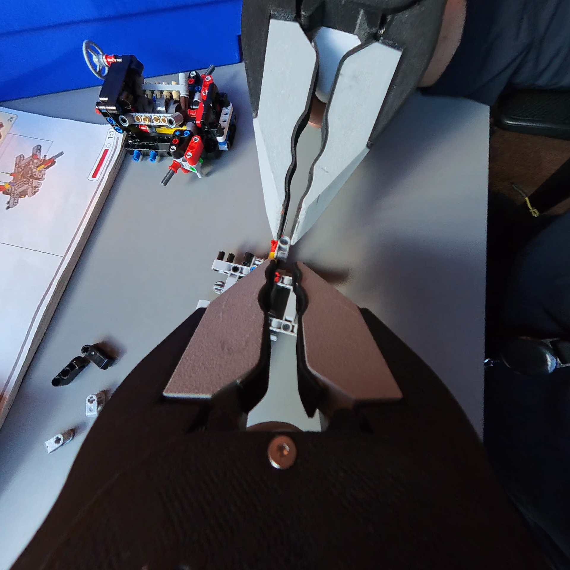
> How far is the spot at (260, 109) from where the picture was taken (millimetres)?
About 122 mm.
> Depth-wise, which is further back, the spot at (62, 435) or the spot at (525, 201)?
The spot at (525, 201).
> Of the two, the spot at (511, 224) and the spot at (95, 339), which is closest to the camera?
The spot at (95, 339).
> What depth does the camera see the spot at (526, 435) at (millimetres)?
About 193 mm.
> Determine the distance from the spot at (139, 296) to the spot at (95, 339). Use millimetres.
About 45 mm.
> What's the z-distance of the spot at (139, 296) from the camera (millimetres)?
About 193 mm.
